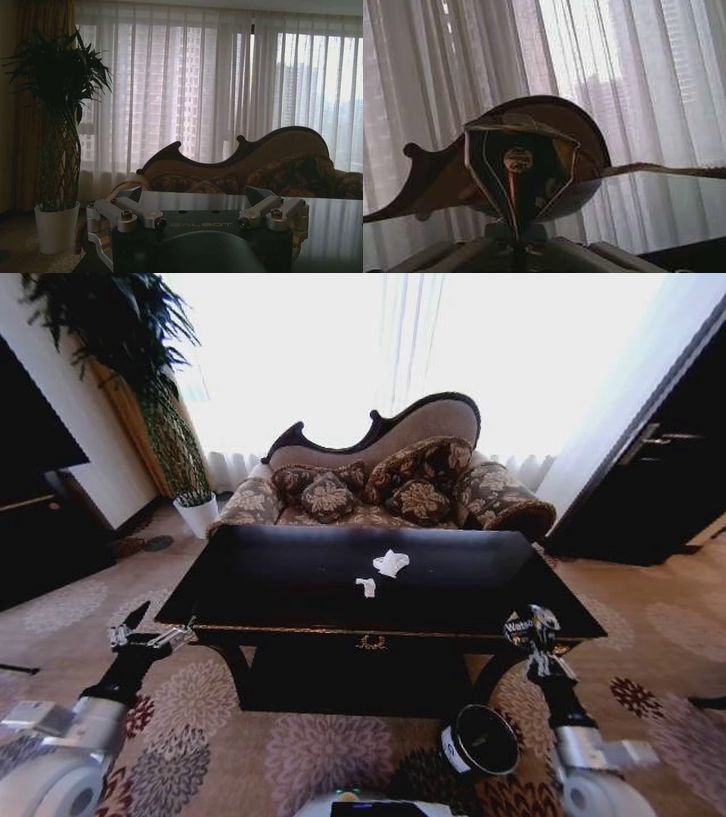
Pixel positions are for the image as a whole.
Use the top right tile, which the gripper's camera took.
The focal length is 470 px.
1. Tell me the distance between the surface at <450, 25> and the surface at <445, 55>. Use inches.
6.8 in
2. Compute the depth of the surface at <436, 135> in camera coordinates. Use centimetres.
246.0 cm
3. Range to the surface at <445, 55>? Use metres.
2.496 m
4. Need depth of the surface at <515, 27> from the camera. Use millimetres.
2590 mm
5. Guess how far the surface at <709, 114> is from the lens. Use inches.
107.5 in
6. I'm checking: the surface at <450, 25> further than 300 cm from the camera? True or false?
false
